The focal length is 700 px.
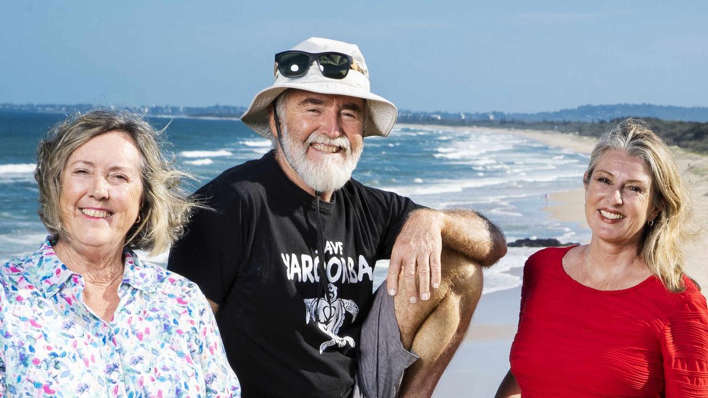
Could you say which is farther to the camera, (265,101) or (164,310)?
(265,101)

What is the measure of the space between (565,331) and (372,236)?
1.05 m

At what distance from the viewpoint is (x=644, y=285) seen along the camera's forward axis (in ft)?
8.23

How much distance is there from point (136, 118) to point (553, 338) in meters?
1.72

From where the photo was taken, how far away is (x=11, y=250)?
11.6m

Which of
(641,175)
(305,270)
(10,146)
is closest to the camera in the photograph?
(641,175)

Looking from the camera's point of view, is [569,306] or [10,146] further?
[10,146]

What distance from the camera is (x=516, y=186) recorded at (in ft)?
66.5

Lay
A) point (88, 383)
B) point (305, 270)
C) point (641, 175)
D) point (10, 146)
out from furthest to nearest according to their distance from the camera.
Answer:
point (10, 146) > point (305, 270) > point (641, 175) > point (88, 383)

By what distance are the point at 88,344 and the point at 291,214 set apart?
3.88 ft

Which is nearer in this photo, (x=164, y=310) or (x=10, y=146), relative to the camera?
(x=164, y=310)

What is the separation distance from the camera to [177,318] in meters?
2.28

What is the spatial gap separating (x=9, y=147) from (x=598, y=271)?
4410cm

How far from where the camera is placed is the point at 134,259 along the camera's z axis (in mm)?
2381

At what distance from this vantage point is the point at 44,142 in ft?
7.48

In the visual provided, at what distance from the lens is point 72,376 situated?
79.4 inches

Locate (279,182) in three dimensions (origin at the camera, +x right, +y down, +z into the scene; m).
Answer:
(-0.34, -0.07, 3.13)

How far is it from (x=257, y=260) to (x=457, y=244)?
89 centimetres

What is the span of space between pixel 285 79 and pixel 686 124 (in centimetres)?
4750

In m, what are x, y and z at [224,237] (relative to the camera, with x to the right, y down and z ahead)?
(-0.53, 0.16, 2.89)

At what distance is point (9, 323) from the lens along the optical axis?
1985 mm

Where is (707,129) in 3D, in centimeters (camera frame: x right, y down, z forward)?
(1765, -350, 3503)

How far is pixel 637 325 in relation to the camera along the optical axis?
2441 millimetres
